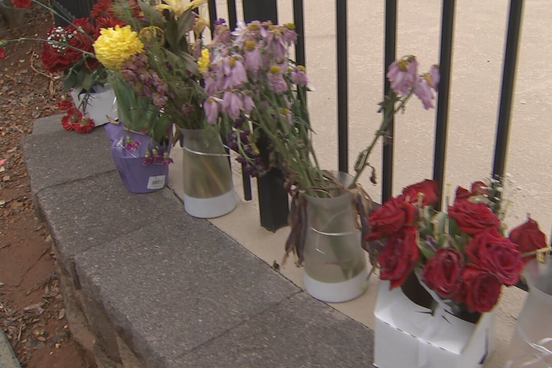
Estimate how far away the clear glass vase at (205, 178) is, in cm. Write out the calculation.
Endpoints: (206, 128), (211, 218)
Actual size ≈ 24.9 cm
Apparent size = √((211 − 206)² + (218 − 128)²) = 90 px
Focal length ≈ 600 px
Depth = focal length × actual size / apparent size = 600 × 24.9 / 90 = 166.0 cm
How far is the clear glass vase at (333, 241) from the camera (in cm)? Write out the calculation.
Endpoints: (337, 196), (337, 303)
Actual size ≈ 23.4 cm
Apparent size = 303 − 196 = 107 px
Depth = focal length × actual size / apparent size = 600 × 23.4 / 107 = 131.2 cm
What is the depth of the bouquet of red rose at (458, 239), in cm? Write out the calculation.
Endpoints: (366, 241), (547, 242)
Actual size ≈ 28.1 cm
Apparent size = √((547 − 366)² + (242 − 241)²) = 181 px
Depth = focal length × actual size / apparent size = 600 × 28.1 / 181 = 93.1 cm
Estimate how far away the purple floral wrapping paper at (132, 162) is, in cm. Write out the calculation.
Endpoints: (121, 123), (142, 193)
Actual size ≈ 22.2 cm
Apparent size = √((142 − 121)² + (193 − 123)²) = 73 px
Depth = focal length × actual size / apparent size = 600 × 22.2 / 73 = 182.5 cm
